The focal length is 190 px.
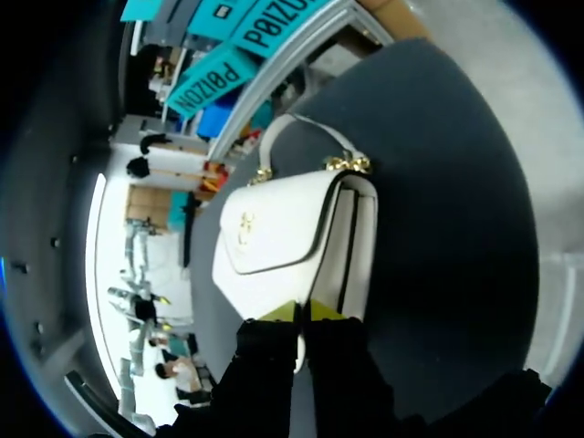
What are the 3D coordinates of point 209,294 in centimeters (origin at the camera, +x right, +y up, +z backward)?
(-28.5, -20.8, -52.5)

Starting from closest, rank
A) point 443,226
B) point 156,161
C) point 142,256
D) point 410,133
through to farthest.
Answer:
point 443,226 < point 410,133 < point 142,256 < point 156,161

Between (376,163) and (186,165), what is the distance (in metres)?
4.047

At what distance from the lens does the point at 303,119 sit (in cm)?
21.7

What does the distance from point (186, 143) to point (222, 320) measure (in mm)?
3672

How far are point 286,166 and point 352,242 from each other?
15.4 centimetres

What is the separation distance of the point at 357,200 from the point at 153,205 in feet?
12.180

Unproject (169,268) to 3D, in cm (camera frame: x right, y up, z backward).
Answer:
(-208.7, -65.9, -248.8)

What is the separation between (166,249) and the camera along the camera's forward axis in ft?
8.287

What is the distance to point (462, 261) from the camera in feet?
0.272

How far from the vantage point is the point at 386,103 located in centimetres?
13.1

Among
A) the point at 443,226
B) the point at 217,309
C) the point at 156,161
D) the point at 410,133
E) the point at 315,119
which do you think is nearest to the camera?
the point at 443,226

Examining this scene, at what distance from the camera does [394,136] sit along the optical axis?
4.96 inches

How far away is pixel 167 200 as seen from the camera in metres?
2.899

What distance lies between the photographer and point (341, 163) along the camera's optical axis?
156 mm

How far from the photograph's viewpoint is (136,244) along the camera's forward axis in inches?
72.59

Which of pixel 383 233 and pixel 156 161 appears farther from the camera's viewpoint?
pixel 156 161

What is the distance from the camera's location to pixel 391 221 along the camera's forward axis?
126 millimetres

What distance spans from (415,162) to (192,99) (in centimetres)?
76.6

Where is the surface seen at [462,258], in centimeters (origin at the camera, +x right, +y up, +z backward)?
(9.4, -1.9, -8.3)

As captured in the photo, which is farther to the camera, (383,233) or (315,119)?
(315,119)

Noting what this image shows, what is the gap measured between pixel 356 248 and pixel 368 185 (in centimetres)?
4.4

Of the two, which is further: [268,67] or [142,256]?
[142,256]
